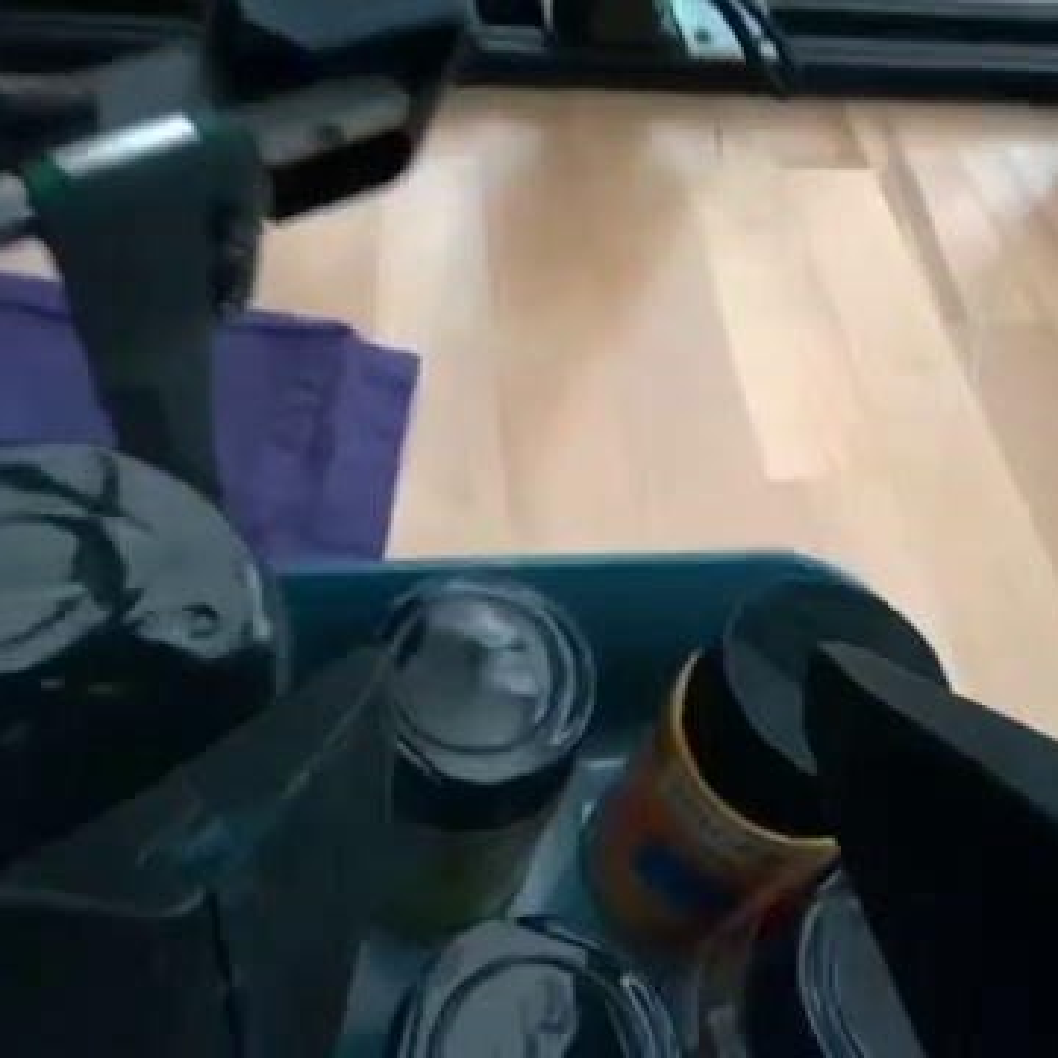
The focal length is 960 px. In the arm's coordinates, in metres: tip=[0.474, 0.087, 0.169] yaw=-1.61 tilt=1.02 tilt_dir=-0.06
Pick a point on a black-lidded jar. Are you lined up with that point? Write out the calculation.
Black-lidded jar: pixel (527, 988)
Going straight down, the gripper lands at: (527, 1011)
Gap right in the picture ≈ -0.005 m
Gap up in the picture ≈ -0.019 m, ignoring height (the point only appears above the landing spot because of the viewpoint)
Picture right, in the arm's axes = (cos(yaw), sin(yaw)) = (cos(-1.61), sin(-1.61)) = (-0.039, -0.999)
Picture up, in the arm's axes = (-sin(yaw), cos(yaw)) = (0.999, -0.039)
Move = gap right * picture right + gap up * picture up = -0.005 * (-0.039, -0.999) + (-0.019) * (0.999, -0.039) = (-0.019, 0.006) m
Goal = tip + move = (0.474, 0.087) + (-0.019, 0.006) = (0.455, 0.093) m
Length of the move = sqrt((-0.019)^2 + 0.006^2) = 0.01992 m
Lined up (within 0.02 m)? 0.01992 < 0.02, so yes
